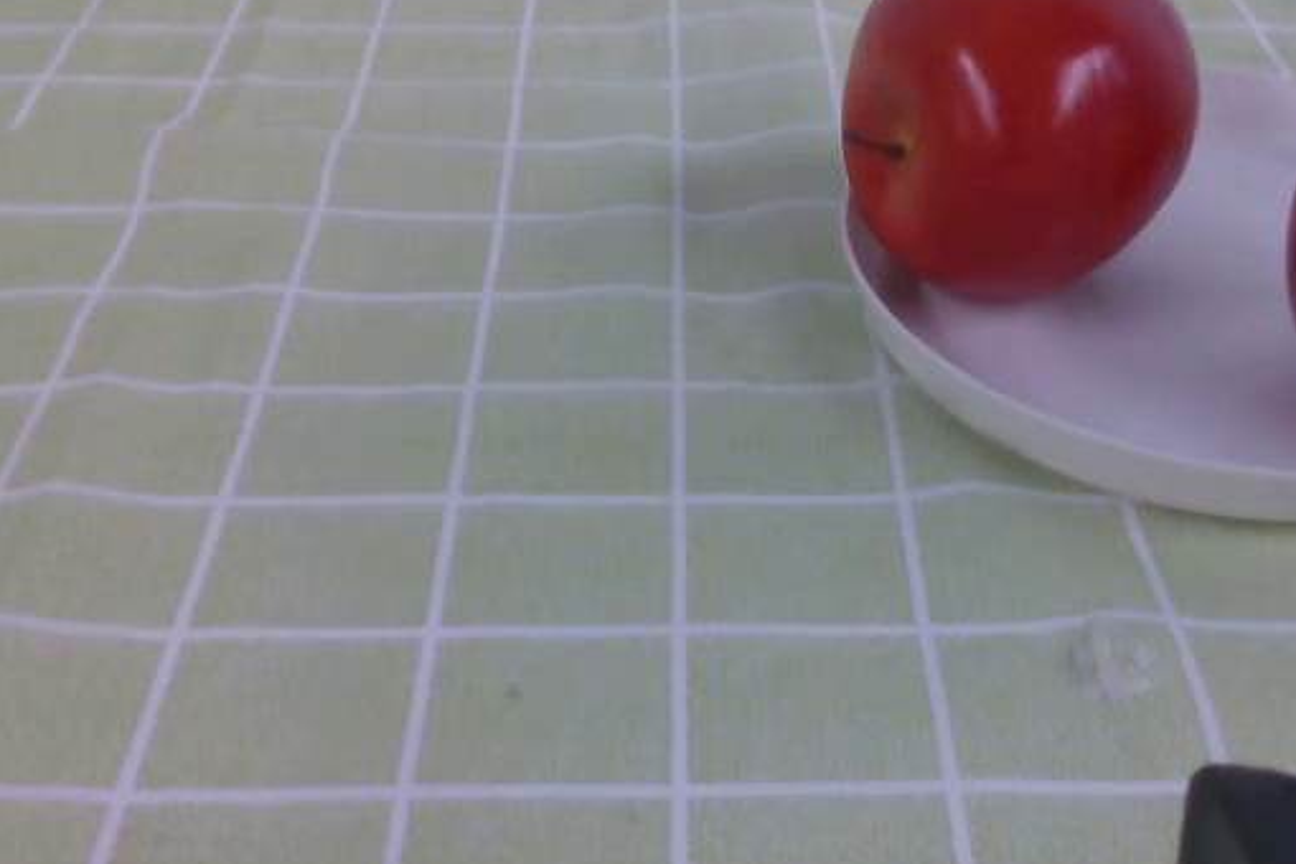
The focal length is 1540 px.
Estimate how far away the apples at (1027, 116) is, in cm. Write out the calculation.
True size: about 7.9 cm
Endpoints: (842, 116), (1198, 116)
Size in the image = 1198 - 842 = 356 px
Distance = focal length * true size / size in the image = 1540 * 7.9 / 356 = 34.2 cm
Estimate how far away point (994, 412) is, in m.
0.323
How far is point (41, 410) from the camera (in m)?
0.344
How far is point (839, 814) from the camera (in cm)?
26.4
